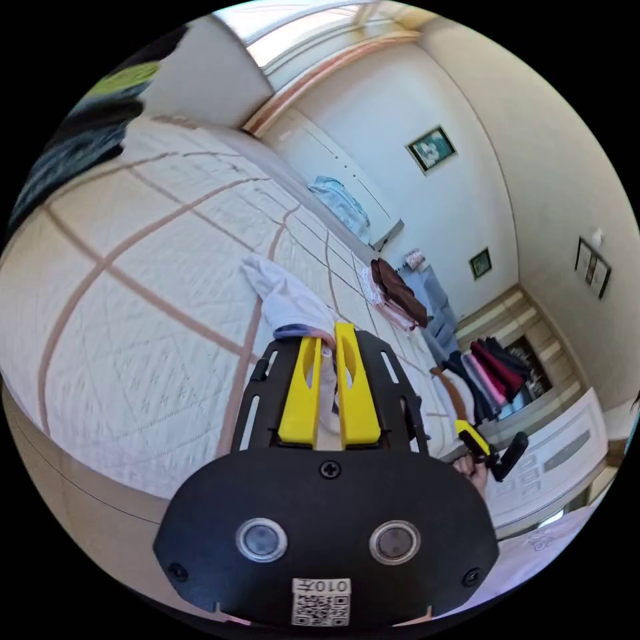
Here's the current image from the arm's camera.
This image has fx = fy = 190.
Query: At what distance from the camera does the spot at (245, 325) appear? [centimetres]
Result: It's roughly 20.5 cm from the lens.
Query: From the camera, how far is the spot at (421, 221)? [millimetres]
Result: Close to 1969 mm.
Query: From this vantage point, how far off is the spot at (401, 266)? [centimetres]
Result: Looks like 239.6 cm.
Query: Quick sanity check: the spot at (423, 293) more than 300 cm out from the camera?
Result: No.
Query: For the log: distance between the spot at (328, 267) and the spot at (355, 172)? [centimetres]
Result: Roughly 183.7 cm.
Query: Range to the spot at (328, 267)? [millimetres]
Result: The spot at (328, 267) sits about 534 mm away.
